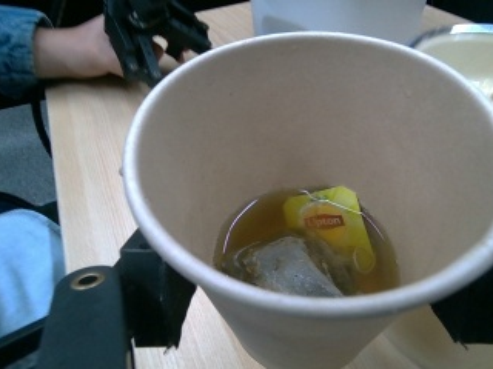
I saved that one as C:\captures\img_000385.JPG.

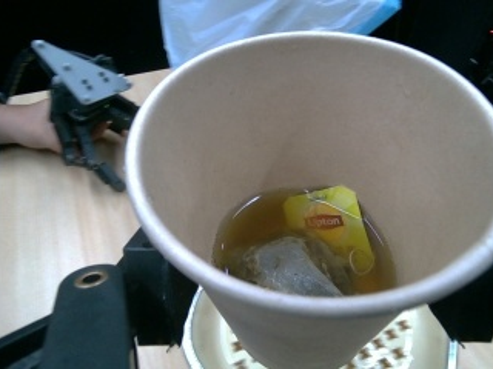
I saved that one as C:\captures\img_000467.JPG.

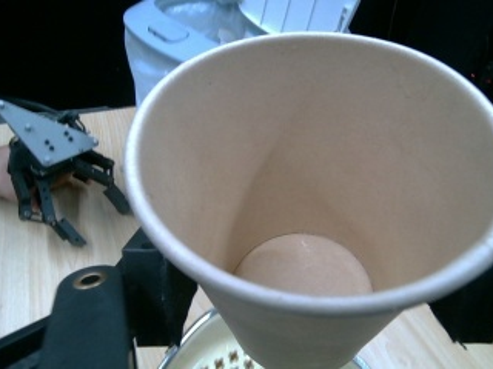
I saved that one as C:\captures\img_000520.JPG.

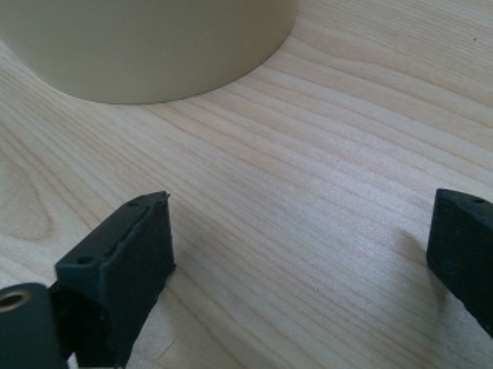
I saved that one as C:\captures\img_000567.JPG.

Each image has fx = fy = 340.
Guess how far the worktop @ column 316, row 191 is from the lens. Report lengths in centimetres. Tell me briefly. That's 11.2 cm.
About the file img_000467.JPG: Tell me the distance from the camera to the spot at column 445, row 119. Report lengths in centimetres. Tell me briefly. Roughly 7.1 cm from the viewpoint.
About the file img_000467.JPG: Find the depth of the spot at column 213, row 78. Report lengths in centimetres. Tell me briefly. Estimated at 8.2 cm.
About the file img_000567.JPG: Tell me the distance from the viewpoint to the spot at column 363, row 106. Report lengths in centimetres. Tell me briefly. Roughly 12.8 cm.
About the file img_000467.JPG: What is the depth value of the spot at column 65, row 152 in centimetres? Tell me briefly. It's about 38.7 cm away.
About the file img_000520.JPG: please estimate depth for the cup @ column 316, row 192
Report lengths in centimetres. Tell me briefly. 11.2 cm.
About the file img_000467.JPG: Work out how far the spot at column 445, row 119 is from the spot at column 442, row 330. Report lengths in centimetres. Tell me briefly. It's about 16.1 cm.
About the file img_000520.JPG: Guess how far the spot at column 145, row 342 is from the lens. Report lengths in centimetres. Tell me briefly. 7.7 cm from the camera.
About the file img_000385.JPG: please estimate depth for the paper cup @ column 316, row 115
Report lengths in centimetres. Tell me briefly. Estimated at 9.8 cm.
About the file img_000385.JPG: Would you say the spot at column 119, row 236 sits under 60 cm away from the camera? yes
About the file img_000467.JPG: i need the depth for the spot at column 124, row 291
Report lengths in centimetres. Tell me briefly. I'd say 6.5 cm.
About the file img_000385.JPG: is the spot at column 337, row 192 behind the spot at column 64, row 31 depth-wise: no
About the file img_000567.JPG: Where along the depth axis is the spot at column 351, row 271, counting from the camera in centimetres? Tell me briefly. Approximately 9.8 cm.
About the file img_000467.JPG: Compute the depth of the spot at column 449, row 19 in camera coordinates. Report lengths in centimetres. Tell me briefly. The spot at column 449, row 19 sits about 147.1 cm away.
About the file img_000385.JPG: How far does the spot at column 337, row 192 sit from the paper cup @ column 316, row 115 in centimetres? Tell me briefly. ~3.0 cm
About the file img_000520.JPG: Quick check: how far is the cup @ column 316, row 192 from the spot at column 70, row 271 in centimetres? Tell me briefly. Just about 36.9 cm.
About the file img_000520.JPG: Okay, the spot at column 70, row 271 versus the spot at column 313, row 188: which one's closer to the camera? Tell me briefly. The spot at column 313, row 188, it seems.
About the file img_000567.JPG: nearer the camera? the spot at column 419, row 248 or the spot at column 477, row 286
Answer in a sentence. The spot at column 477, row 286 is closer to the camera.
